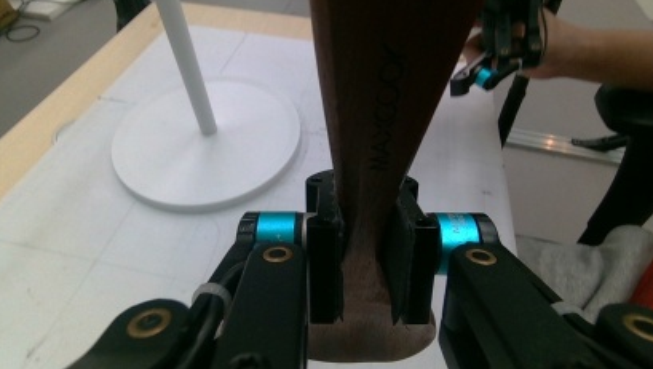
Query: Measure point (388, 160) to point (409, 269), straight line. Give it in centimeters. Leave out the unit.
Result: 2.6
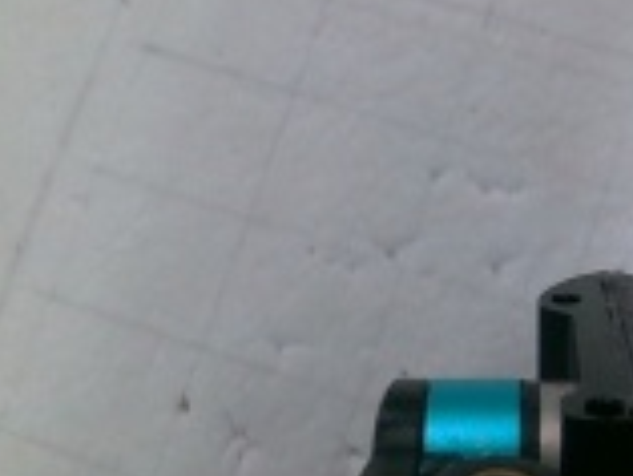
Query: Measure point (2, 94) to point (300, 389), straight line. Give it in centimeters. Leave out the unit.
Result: 6.4
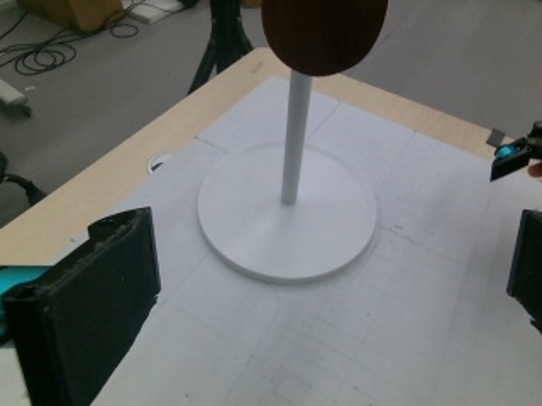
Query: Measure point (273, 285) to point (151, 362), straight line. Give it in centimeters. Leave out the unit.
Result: 12.9
